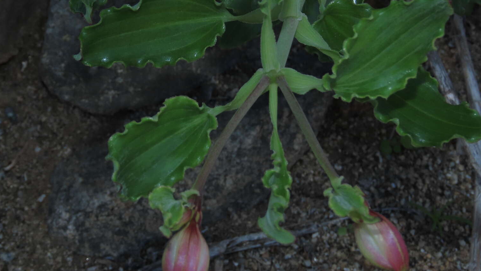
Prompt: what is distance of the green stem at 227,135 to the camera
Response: I'd say 36.5 centimeters.

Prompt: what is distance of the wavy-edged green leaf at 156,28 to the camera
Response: I'd say 39.0 centimeters.

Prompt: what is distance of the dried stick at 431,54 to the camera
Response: I'd say 48.6 centimeters.

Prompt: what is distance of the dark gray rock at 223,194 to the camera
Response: I'd say 49.3 centimeters.

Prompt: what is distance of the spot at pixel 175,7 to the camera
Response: I'd say 39.2 centimeters.

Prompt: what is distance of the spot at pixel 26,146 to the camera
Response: I'd say 54.7 centimeters.

